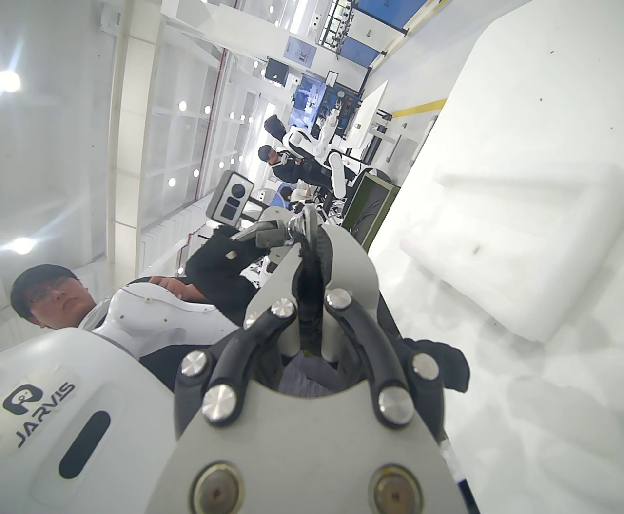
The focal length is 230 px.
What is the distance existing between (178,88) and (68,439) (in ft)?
17.254

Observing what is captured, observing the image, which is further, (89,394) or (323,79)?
(323,79)

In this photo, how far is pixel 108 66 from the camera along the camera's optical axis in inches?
106.97

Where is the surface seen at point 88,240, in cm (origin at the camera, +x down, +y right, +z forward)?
(-10.9, -332.9, 333.8)

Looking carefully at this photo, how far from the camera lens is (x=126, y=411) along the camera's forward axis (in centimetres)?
26.6

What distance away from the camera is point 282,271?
0.108m

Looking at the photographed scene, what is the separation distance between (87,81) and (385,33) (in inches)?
180.67

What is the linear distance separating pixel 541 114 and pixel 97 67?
13.923ft

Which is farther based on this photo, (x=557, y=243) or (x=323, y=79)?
(x=323, y=79)

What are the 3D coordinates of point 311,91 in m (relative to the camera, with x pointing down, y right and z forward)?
(-2.895, 0.033, 4.244)

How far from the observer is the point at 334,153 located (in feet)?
7.639

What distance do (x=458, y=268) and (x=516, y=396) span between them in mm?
158

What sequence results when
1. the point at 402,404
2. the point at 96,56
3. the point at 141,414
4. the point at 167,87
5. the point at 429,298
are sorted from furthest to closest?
the point at 167,87
the point at 96,56
the point at 429,298
the point at 141,414
the point at 402,404

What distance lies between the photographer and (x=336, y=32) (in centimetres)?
424.9

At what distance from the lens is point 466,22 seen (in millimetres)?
1996

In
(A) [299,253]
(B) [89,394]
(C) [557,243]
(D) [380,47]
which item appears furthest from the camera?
(D) [380,47]

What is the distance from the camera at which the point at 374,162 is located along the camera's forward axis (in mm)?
3201

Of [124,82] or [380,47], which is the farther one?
[380,47]

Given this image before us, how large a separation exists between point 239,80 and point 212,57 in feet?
3.432

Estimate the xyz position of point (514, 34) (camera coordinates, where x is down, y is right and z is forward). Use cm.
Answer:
(-36.9, 35.4, 35.7)

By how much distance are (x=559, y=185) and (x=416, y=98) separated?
3.104 m

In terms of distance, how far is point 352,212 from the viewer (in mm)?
1031

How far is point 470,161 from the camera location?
383 mm
